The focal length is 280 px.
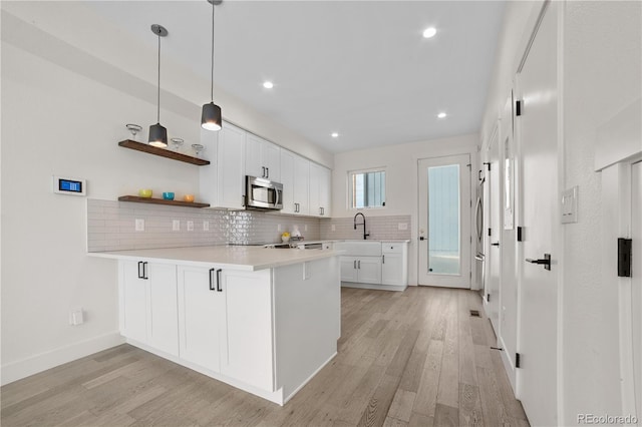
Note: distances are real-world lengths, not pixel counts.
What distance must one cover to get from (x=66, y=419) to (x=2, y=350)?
89 cm

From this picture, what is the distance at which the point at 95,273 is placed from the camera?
2.50 metres

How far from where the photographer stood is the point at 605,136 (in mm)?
735

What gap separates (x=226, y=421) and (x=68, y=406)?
41.0 inches

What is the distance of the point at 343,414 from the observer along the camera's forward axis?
160cm

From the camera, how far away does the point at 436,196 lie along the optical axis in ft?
17.1

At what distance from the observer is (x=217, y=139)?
133 inches

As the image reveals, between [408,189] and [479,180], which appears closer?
[479,180]

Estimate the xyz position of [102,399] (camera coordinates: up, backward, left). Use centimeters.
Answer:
(-119, -178, 139)

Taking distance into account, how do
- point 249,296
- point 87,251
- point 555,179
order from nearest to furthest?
point 555,179, point 249,296, point 87,251

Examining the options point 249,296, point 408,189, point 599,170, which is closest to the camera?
point 599,170

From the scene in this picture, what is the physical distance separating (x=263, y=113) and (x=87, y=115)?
6.80 ft

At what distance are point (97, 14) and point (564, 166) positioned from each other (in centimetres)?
331

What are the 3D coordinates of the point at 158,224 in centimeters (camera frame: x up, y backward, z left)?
(-11, -300, 174)

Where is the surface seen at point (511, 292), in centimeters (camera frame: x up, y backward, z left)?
(-57, -203, -138)

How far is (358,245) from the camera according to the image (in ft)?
17.0

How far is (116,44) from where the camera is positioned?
93.5 inches

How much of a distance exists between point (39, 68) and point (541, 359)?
12.6 ft

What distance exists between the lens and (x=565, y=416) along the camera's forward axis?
41.9 inches

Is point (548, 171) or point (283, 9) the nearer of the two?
point (548, 171)

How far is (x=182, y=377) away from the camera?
2.03m

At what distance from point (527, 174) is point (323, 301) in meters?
1.60

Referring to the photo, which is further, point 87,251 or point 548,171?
point 87,251
